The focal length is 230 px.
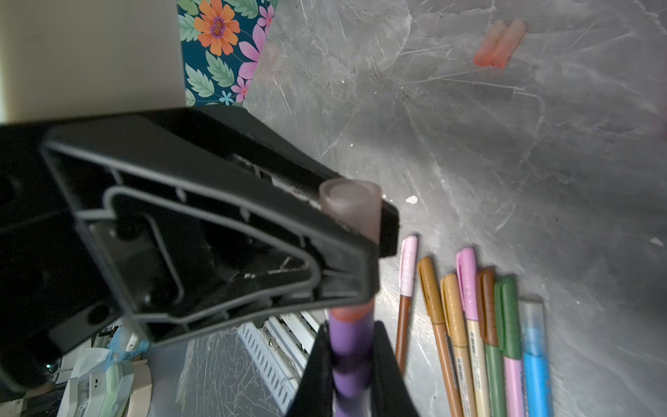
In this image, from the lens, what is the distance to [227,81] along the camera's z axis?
586mm

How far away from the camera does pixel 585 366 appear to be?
169 mm

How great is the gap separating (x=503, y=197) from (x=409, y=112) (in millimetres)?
140

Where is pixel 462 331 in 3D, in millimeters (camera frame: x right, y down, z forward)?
(101, 109, 209)

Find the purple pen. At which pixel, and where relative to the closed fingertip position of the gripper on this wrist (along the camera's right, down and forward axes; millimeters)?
(351, 346), offset (2, -10, -24)

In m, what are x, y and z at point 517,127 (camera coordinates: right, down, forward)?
(0.157, -0.064, 0.218)

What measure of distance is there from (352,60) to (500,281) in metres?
0.336

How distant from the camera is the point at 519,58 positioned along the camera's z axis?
227 millimetres

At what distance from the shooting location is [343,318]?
2.69 inches

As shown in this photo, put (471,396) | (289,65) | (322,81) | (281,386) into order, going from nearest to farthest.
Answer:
(471,396), (281,386), (322,81), (289,65)

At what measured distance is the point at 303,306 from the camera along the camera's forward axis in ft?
0.200

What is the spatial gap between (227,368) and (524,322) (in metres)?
0.457

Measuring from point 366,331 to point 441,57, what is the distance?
11.83 inches

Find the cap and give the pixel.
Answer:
(350, 207)

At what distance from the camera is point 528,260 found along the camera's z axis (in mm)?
198

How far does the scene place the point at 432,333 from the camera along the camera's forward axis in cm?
23.2

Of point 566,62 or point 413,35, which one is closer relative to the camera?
point 566,62

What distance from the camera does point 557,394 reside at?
0.175 metres

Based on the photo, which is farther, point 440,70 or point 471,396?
point 440,70
